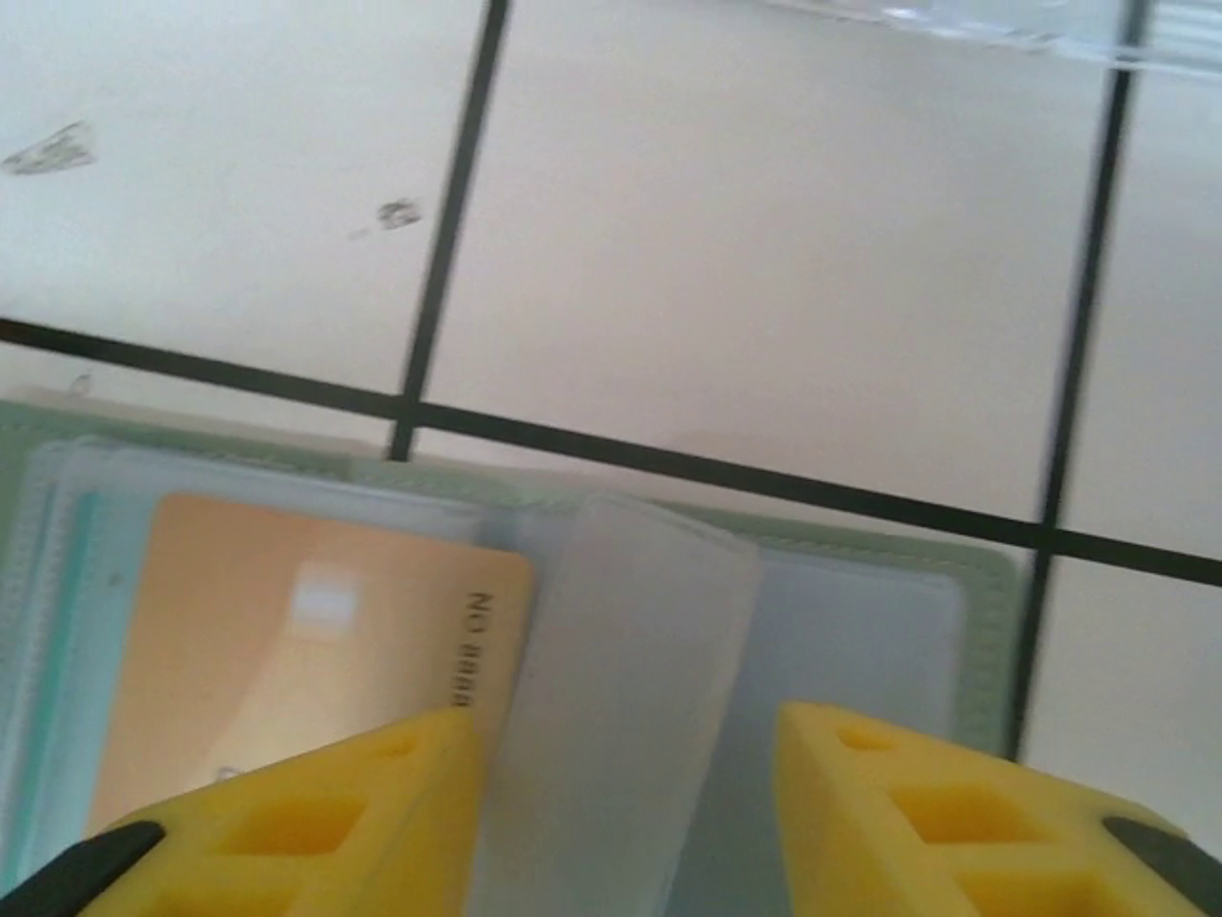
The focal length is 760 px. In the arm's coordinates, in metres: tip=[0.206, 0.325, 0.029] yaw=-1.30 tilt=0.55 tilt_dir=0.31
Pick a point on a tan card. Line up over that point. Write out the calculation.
Tan card: at (291, 631)
Going straight down, the gripper lands at: (627, 736)
Error right in the picture ≈ -0.046 m
Error up in the picture ≈ 0.014 m
Picture right, in the arm's axes = (cos(yaw), sin(yaw)) = (cos(-1.30), sin(-1.30)) = (0.267, -0.964)
Picture up, in the arm's axes = (-sin(yaw), cos(yaw)) = (0.964, 0.267)
Move = error right · picture right + error up · picture up = -0.046 · (0.267, -0.964) + 0.014 · (0.964, 0.267) = (0.001, 0.048) m
New position = tip + move = (0.206, 0.325) + (0.001, 0.048) = (0.207, 0.373) m
Distance to move = √(0.001² + 0.048²) = 0.048 m
Already lined up (within 0.02 m)? 0.048 ≥ 0.02, so no
